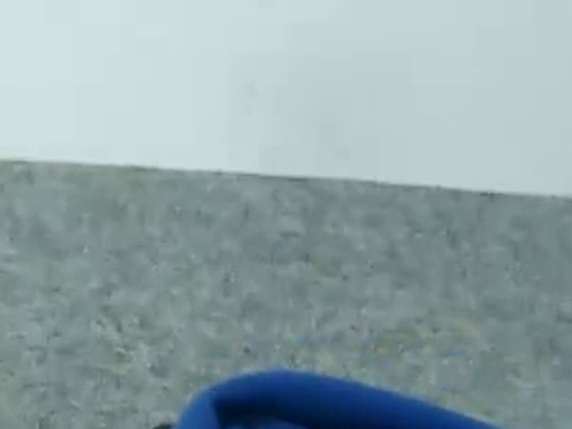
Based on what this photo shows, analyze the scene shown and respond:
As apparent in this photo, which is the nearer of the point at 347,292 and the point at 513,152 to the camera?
the point at 347,292

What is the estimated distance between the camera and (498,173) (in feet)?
1.240

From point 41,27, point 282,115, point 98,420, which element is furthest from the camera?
point 282,115

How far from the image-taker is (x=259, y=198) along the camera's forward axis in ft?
1.159

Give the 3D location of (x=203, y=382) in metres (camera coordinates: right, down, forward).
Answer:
(-0.027, 0.055, 0.278)

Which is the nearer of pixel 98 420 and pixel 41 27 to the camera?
pixel 98 420

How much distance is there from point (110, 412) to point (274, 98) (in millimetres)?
144

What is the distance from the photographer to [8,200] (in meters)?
0.328

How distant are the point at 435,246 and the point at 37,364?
0.164 meters

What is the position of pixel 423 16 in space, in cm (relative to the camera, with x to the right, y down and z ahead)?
(5.1, -7.3, 33.1)

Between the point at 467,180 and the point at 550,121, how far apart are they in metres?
0.040

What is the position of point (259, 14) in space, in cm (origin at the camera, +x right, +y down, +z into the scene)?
(-1.0, -7.2, 32.4)

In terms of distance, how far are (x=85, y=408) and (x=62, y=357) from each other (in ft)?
0.073

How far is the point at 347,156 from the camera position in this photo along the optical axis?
14.37 inches

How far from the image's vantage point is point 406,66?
13.50 inches

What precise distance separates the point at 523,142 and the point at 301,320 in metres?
0.132

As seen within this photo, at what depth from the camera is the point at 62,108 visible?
13.27 inches

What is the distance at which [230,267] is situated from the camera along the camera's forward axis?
12.61 inches

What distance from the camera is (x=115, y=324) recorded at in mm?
290

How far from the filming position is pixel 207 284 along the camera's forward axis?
1.022 ft

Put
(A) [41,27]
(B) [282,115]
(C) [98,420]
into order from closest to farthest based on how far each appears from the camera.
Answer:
(C) [98,420], (A) [41,27], (B) [282,115]

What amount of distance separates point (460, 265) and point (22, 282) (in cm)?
16.7

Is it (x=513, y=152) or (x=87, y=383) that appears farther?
(x=513, y=152)
